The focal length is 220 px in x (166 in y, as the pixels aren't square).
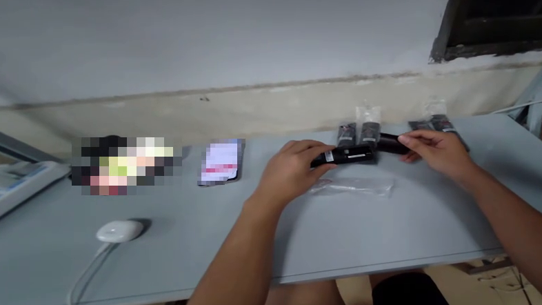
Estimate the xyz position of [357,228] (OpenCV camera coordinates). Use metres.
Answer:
(0.129, 0.157, 0.315)

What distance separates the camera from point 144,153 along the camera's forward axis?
54.9 cm

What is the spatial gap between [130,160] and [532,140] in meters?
0.829

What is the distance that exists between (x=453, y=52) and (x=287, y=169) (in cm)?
47.8

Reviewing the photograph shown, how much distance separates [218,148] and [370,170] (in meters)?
0.328

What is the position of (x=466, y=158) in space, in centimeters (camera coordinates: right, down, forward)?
(28.2, 1.0, 25.4)

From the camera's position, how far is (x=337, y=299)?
1.155 feet

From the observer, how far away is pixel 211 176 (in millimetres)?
498

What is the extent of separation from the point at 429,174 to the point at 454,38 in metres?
0.403

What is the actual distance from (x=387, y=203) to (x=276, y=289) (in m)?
0.243

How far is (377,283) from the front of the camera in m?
0.418

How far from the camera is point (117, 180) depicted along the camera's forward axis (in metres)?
0.522

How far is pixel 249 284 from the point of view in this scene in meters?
0.262

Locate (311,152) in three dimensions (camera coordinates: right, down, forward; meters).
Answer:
(0.060, 0.001, 0.337)

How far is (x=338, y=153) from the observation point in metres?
0.375

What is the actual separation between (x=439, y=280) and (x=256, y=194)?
100.4 cm

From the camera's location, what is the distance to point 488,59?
375 mm

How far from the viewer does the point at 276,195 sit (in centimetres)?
32.0
